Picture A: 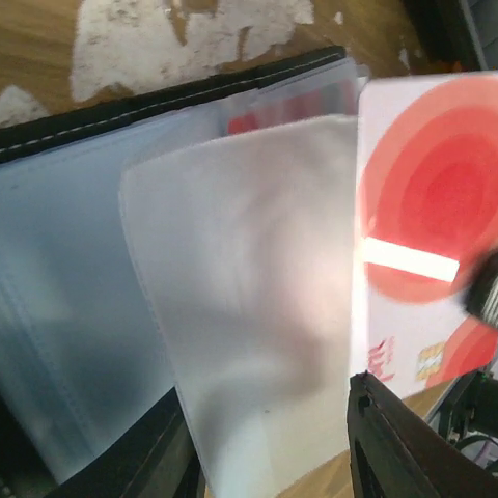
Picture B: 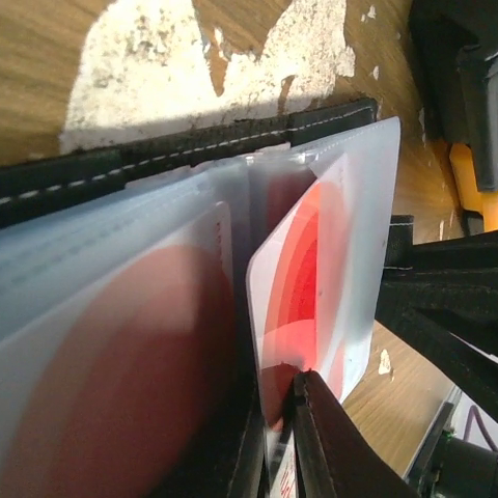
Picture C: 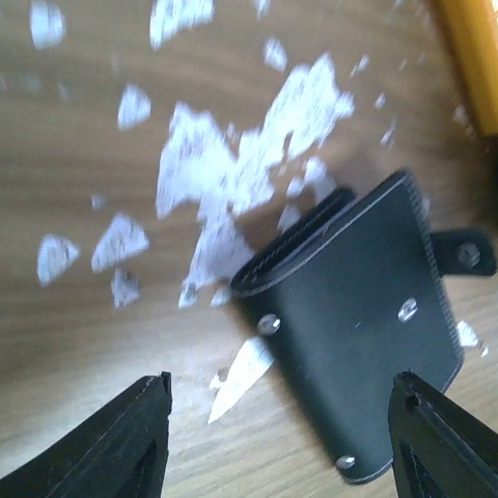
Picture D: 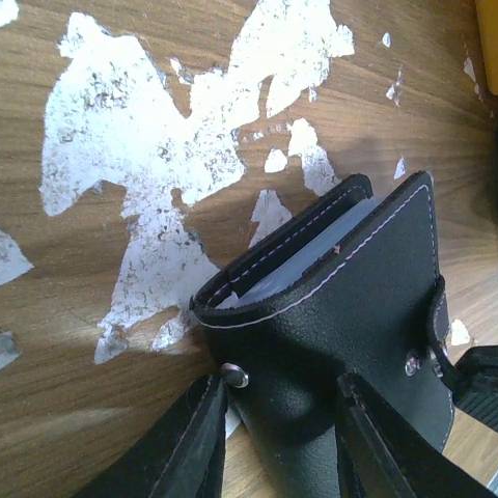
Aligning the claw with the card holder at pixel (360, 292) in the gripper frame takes 1.9 cm to the right and 2.2 cm up.
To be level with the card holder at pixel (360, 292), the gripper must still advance 1.2 cm.
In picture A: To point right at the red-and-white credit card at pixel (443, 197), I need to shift 3.7 cm to the right and 4.4 cm up.
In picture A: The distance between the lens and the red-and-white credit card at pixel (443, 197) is 9.2 cm.
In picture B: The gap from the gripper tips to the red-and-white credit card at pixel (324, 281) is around 3.0 cm.
